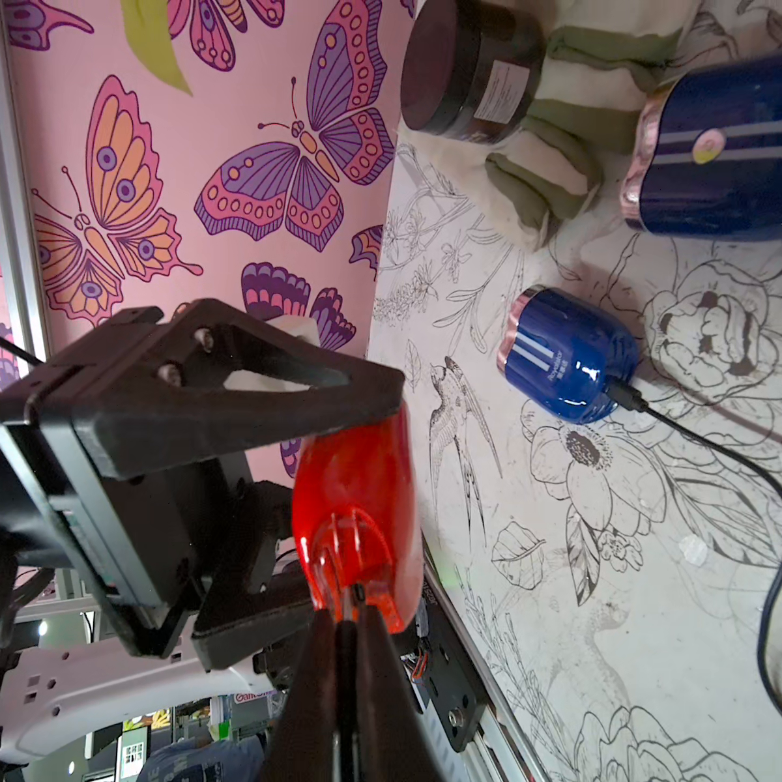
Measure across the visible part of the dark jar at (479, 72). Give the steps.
Actual size ≈ 8.4 cm
Edge pixels: (404, 57), (539, 84)
Apparent size = √((539 - 404)² + (84 - 57)²) = 138 px
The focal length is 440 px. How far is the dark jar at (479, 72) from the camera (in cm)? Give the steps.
Distance = focal length · actual size / apparent size = 440 · 8.4 / 138 = 26.8 cm
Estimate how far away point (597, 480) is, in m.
0.236
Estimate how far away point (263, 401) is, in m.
0.110
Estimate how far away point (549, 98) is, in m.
0.253
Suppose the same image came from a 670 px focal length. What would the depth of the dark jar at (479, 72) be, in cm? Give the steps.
Distance = focal length · actual size / apparent size = 670 · 8.4 / 138 = 40.8 cm
